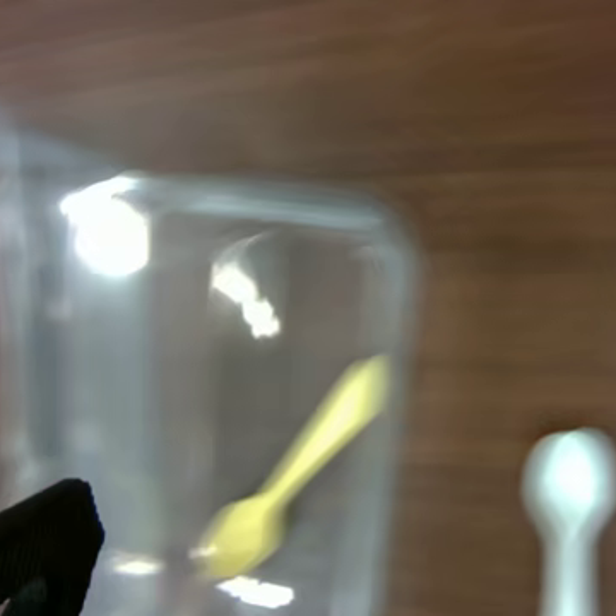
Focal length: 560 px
**Question:** Along the gripper's forward direction, how far do the fingertips have left to the spoon at (570, 473), in inches?
**Answer:** 5.5

**Question:** For the tool to point directly at the pale yellow utensil at (240, 541), does it move up or down in the camera picture?
**Answer:** down

**Question:** Say whether the pale yellow utensil at (240, 541) is left of the gripper. Write 1 for yes and 0 for no.
**Answer:** 1

**Question:** Tell me how far into the scene the container at (122, 317) sits, measured from the camera. (in inches)
**Answer:** 13.2

**Question:** How far to go forward till I'm level with the pale yellow utensil at (240, 541), in inches?
**Answer:** 6.6

